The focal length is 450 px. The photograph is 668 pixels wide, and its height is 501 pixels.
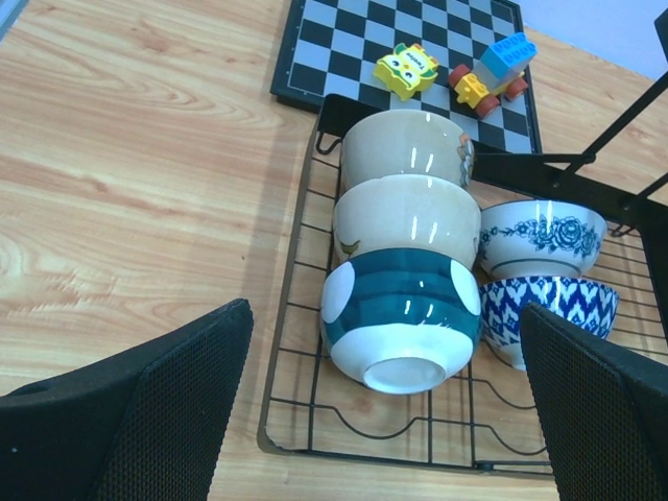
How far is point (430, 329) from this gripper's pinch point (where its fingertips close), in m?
0.127

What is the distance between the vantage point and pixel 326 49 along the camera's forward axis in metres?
0.491

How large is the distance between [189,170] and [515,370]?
339 millimetres

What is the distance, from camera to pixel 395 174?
13.08 inches

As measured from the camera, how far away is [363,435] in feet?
1.061

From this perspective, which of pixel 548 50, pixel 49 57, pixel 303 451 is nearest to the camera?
pixel 303 451

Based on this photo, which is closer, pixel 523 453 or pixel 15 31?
pixel 523 453

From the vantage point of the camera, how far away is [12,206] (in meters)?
0.357

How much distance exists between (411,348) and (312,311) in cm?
12.8

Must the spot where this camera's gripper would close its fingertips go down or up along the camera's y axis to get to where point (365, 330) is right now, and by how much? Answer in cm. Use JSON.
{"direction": "down", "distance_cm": 2.8}

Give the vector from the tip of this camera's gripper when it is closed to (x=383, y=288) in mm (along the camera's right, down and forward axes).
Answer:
(14, 3, 125)

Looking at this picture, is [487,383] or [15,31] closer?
[487,383]

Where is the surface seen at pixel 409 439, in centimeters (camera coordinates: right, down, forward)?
(6.0, 14.8, 34.5)

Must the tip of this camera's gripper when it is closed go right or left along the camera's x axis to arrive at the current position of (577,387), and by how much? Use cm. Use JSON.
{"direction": "right", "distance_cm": 4.0}

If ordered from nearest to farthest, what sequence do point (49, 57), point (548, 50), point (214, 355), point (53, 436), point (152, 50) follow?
point (53, 436) → point (214, 355) → point (49, 57) → point (152, 50) → point (548, 50)

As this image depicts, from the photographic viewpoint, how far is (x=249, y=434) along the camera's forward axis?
325 mm

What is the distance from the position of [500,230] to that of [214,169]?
0.831 feet

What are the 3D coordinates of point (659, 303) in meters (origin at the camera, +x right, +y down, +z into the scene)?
(0.354, 0.058, 0.450)

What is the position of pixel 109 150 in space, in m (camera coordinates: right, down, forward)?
(-0.185, -0.083, 0.397)

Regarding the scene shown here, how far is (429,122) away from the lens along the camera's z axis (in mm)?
338

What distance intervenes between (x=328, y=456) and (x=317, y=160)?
24.7cm

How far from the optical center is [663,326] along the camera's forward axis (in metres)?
0.441

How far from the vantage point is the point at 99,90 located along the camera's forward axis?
0.421 meters

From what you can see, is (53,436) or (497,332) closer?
(53,436)

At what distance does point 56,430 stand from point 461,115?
1.665ft

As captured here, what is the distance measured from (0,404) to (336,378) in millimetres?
304

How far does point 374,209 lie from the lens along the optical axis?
0.308m
